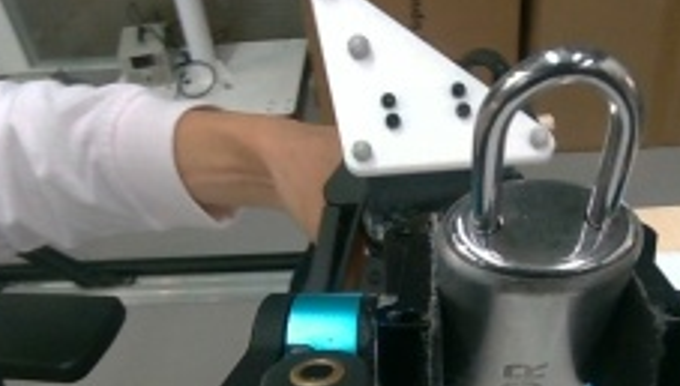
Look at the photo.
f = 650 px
The camera sees the spot at (1, 348) at a depth of 55.2 centimeters.
The distance between the lens and the spot at (82, 151) is 39.7 centimeters.
The distance from the spot at (151, 160) to the spot at (187, 4) is 205.6 centimeters.
Along the depth axis, the spot at (136, 28) lies beyond the spot at (151, 160) by 206.2 centimeters.
Of the spot at (112, 175) and the spot at (259, 216), the one with the larger depth is the spot at (259, 216).
The spot at (187, 4) sits 230.3 centimeters from the camera.
